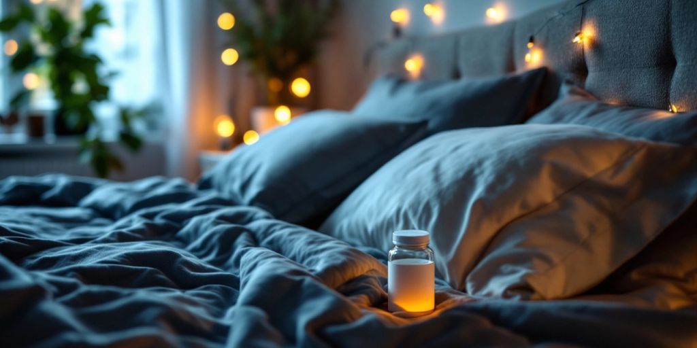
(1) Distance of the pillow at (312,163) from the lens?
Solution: 237 centimetres.
